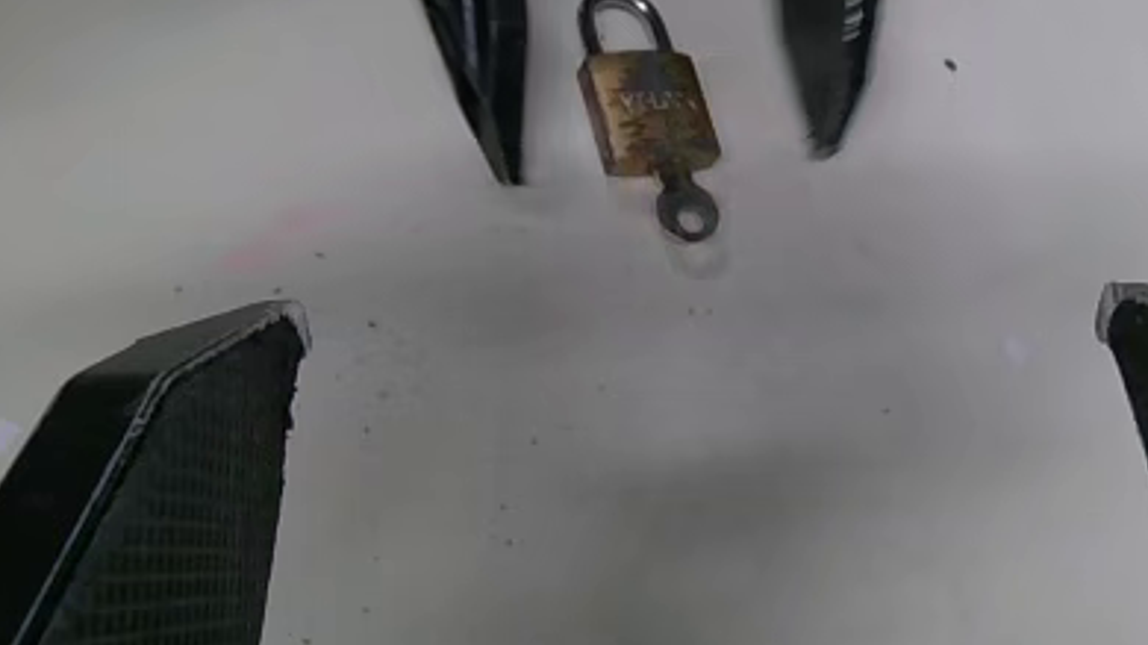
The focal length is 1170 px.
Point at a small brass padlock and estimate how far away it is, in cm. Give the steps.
Pixel: (654, 131)
Edges: (595, 130), (706, 98)
Span in pixels = √((706 - 595)² + (130 - 98)²) = 116 px
Actual span ≈ 2.3 cm
Distance = focal length · actual span / span in pixels = 1170 · 2.3 / 116 = 23.2 cm
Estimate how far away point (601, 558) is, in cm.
18.9
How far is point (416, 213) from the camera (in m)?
0.207
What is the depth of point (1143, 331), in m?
0.096
